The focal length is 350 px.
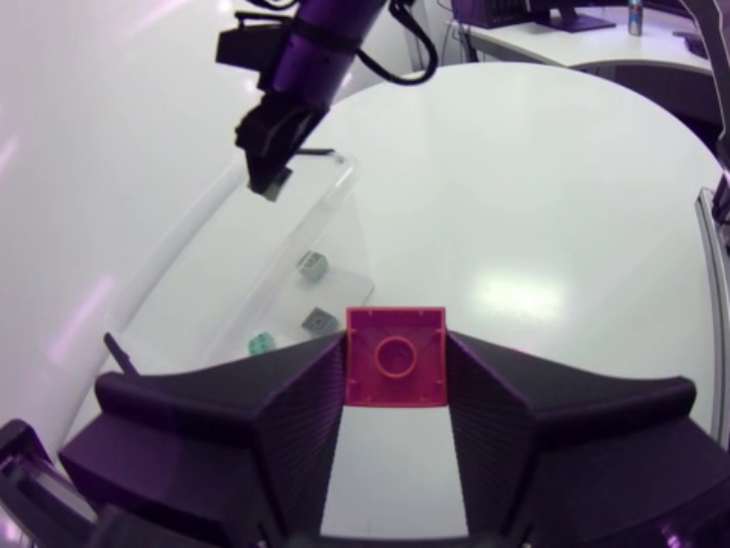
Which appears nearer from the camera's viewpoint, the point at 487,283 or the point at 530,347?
the point at 530,347

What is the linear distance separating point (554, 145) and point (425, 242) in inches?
12.36

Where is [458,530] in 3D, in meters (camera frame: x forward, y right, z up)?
(0.242, 0.078, -0.236)

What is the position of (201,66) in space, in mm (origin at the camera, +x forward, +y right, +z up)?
(559, -349, 415)

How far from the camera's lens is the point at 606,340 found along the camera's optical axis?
0.30m

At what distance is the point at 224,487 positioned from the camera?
4.2 centimetres

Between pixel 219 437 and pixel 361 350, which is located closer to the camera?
pixel 219 437

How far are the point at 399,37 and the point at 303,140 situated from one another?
1213 mm

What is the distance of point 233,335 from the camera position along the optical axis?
0.766ft

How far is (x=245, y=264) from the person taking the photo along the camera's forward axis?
436 mm

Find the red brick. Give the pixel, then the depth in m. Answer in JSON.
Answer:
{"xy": [396, 358], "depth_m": 0.101}

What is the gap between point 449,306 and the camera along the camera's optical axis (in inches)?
15.42

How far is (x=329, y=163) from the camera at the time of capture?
13.52 inches

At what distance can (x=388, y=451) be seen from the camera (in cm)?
31.1

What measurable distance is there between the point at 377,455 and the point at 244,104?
0.73 m

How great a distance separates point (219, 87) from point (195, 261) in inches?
18.30

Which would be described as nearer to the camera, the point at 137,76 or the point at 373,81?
the point at 137,76

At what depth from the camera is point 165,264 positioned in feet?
1.12
